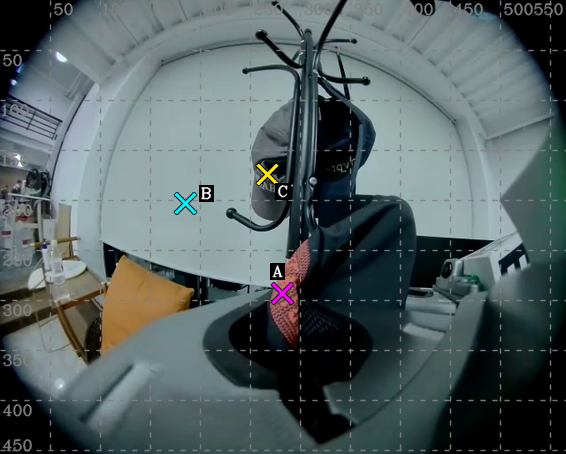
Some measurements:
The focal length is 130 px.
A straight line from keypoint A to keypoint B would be 0.671 metres long.
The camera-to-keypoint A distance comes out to 0.076 metres.
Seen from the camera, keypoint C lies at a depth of 0.227 metres.
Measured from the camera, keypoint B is 0.547 metres away.
